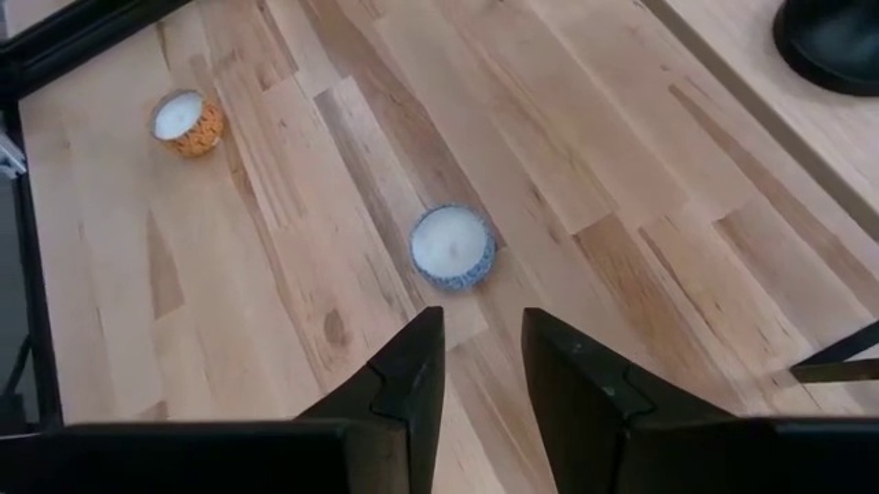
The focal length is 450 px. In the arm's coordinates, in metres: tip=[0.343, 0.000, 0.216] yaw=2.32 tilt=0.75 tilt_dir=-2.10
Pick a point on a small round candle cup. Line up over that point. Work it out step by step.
Small round candle cup: at (187, 124)
Where the gripper would land: (544, 382)
Gap right in the image ≈ -0.305 m
Gap up in the image ≈ 0.228 m
Image right, in the arm's axes = (cos(yaw), sin(yaw)) = (cos(2.32), sin(2.32)) = (-0.681, 0.732)
Image up, in the arm's axes = (-sin(yaw), cos(yaw)) = (-0.732, -0.681)
Move = gap right × image right + gap up × image up = -0.305 × (-0.681, 0.732) + 0.228 × (-0.732, -0.681) = (0.041, -0.379) m
Goal = tip + move = (0.343, 0.000) + (0.041, -0.379) = (0.384, -0.379) m
Distance to move = √(0.041² + (-0.379)²) = 0.381 m
Lined up before the move (within 0.02 m)? 0.381 ≥ 0.02, so no
